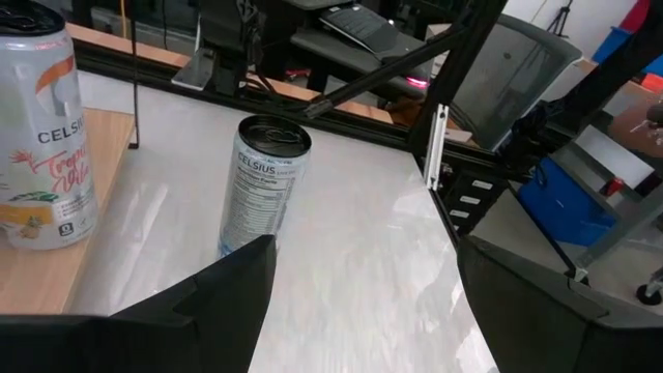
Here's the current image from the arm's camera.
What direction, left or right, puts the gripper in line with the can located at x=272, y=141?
left
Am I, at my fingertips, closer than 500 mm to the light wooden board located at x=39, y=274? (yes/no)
yes
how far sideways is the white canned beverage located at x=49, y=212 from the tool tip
left: 196 mm
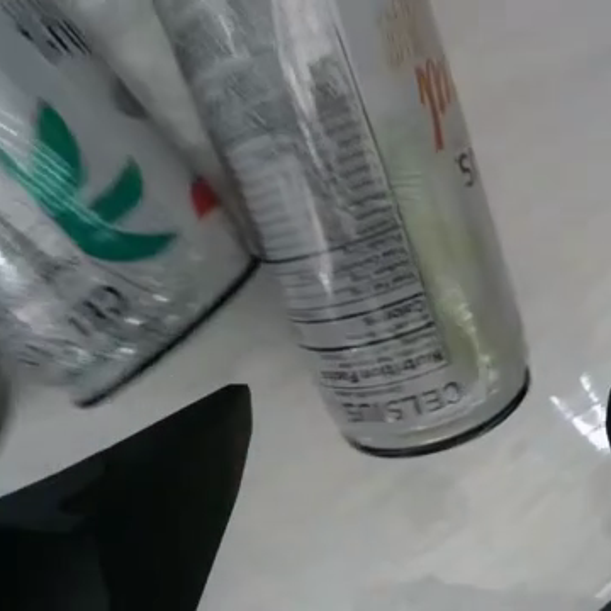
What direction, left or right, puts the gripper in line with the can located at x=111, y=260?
left
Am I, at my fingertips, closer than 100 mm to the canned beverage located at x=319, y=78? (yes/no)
yes
